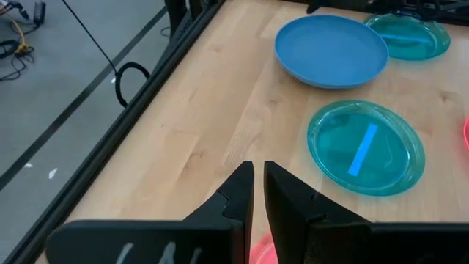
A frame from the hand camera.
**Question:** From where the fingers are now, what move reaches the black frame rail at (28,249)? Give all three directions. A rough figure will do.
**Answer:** 26 cm left, then 17 cm down, then 12 cm forward

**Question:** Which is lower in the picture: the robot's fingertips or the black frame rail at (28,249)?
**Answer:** the black frame rail at (28,249)

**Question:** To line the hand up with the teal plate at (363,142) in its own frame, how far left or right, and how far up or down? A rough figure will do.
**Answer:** 18 cm right, then 7 cm down

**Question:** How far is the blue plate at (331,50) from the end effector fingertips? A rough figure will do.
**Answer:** 43 cm

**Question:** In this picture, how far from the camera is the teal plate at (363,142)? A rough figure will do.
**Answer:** 35 cm

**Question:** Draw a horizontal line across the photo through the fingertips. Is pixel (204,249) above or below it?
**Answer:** below

